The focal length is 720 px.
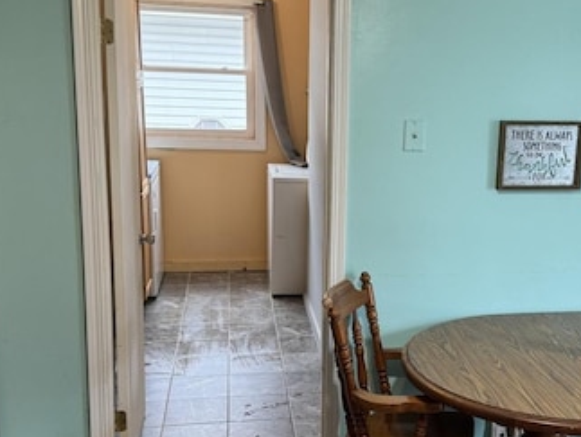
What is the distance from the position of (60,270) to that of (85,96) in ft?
1.92

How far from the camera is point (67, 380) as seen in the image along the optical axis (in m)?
2.59

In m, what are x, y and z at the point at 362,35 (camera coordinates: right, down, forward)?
(0.25, -0.62, 2.45)

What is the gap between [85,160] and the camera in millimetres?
2460

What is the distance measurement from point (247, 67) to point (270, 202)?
1355mm

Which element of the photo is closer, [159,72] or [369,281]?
[369,281]

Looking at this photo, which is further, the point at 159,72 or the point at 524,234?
the point at 159,72

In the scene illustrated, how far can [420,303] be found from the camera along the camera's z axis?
8.60ft

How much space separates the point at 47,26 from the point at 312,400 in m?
2.12

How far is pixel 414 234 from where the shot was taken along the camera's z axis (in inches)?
102

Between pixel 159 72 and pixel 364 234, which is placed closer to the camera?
pixel 364 234

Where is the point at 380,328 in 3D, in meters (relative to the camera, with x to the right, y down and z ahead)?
(0.33, 0.41, 2.63)

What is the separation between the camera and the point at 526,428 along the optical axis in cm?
179

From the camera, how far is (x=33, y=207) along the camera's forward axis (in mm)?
2486

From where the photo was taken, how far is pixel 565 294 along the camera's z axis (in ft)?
8.68

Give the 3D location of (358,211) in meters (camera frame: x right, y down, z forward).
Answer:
(0.25, -0.02, 2.56)

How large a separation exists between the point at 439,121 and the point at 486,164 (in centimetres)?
24

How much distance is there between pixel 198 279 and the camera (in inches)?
234

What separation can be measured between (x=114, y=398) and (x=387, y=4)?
1.69 meters

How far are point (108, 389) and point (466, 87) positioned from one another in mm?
1648

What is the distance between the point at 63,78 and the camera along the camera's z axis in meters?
2.42
